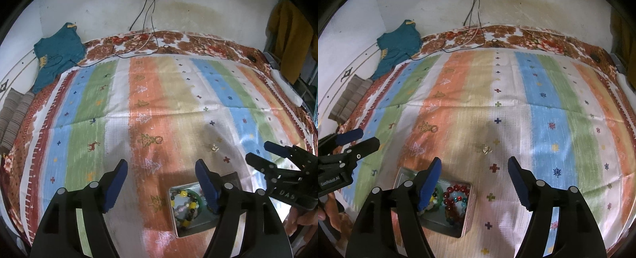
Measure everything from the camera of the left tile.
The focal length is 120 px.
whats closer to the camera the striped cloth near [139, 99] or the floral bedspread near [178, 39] Going with the striped cloth.
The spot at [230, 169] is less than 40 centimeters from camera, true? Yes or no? Yes.
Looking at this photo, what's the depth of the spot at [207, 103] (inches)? The spot at [207, 103] sits about 14.6 inches away.
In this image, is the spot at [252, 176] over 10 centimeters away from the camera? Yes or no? Yes.
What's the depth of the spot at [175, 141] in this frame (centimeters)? 29.6 centimeters or so.
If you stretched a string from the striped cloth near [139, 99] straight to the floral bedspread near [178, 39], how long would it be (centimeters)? 63.3 centimeters
